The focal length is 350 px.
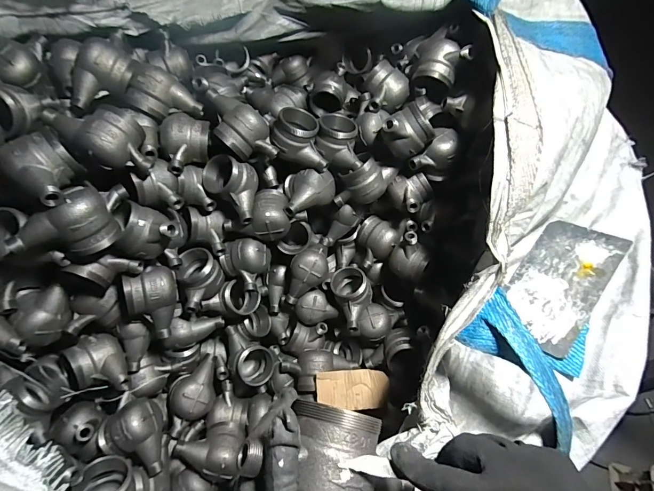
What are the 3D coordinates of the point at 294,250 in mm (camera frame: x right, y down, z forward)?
(-73, 10, 785)

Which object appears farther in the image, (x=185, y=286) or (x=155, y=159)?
(x=185, y=286)

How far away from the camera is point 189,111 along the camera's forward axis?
66.0 centimetres

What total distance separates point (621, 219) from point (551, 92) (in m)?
0.251

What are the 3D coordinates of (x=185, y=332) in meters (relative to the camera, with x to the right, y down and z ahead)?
(-0.283, 0.175, 0.711)

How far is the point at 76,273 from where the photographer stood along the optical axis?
1.792 ft

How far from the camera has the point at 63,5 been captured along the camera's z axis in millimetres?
627

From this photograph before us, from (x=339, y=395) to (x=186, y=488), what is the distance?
0.321 m

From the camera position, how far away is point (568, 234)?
0.615 meters

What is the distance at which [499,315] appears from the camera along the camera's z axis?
1.502 ft

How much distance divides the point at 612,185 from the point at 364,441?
2.117ft

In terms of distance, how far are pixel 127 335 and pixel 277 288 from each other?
31.3 cm

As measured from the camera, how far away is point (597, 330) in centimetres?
51.8

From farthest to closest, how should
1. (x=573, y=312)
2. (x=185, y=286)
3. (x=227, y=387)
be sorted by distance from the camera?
1. (x=227, y=387)
2. (x=185, y=286)
3. (x=573, y=312)

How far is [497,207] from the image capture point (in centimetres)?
49.9

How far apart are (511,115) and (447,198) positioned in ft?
0.653

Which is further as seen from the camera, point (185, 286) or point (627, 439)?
point (627, 439)

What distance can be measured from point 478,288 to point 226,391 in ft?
1.832

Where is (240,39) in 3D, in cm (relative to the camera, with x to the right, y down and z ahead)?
(-20.3, -48.2, 82.8)

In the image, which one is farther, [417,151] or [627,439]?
[627,439]

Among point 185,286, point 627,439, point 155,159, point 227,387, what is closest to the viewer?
point 155,159

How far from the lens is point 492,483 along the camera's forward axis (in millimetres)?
217

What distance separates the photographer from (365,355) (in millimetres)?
845
